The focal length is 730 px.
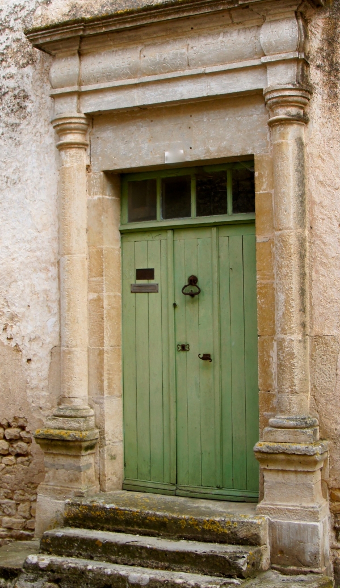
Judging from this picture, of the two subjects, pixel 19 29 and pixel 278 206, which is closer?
pixel 278 206

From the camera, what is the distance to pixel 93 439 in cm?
511

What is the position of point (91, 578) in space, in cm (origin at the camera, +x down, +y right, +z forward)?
(167, -46, 429)

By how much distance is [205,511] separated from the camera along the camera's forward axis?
4.62 meters

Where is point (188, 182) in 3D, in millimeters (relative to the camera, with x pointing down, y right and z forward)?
(-788, 132, 5191)

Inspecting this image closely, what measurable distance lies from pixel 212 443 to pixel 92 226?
5.77 ft

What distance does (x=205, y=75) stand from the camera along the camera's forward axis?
4817 millimetres

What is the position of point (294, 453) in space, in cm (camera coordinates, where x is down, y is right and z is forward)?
(94, 73, 430)

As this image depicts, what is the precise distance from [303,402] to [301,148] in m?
1.57

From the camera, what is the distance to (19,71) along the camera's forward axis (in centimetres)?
567

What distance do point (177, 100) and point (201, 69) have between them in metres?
0.25

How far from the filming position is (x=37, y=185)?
5522 millimetres

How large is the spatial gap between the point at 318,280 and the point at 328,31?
155 cm

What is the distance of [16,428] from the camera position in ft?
18.3

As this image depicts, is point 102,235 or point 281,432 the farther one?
point 102,235

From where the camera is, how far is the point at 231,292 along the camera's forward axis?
500cm

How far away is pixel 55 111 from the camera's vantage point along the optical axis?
5.35m

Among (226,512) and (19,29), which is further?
(19,29)

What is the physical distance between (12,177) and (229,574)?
327 cm

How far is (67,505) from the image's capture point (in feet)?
16.1

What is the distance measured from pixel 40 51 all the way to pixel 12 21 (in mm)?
381
